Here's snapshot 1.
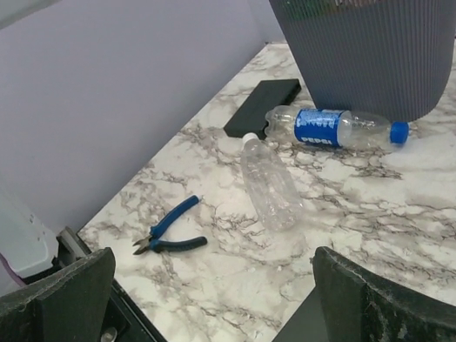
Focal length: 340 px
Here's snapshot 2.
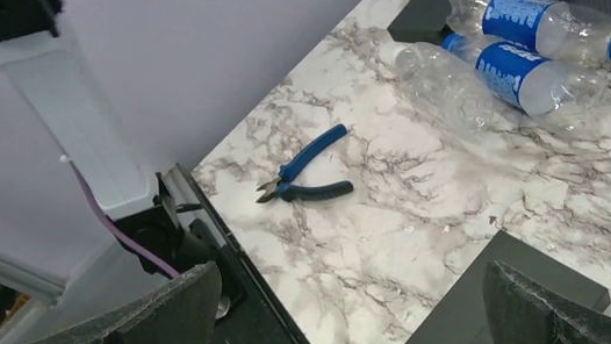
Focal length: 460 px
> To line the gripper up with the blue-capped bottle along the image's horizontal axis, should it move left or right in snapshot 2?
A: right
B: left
A: right
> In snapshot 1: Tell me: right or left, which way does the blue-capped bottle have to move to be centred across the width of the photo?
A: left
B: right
A: left
